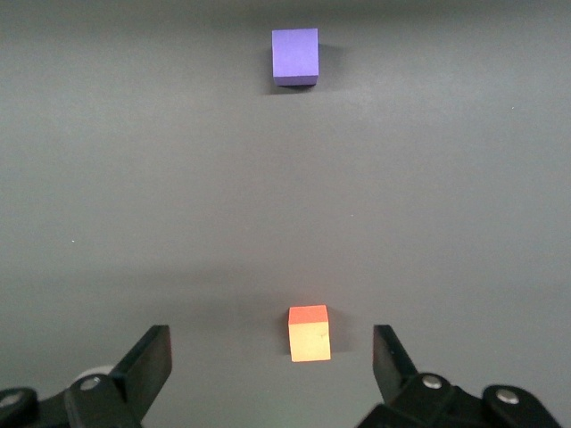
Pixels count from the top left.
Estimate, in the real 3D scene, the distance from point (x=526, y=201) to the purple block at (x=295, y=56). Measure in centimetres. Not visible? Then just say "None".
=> 41.8
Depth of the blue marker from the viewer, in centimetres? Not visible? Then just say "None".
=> None
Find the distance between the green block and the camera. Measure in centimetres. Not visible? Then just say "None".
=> None
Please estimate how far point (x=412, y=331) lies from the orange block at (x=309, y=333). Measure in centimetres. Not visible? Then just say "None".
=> 18.6
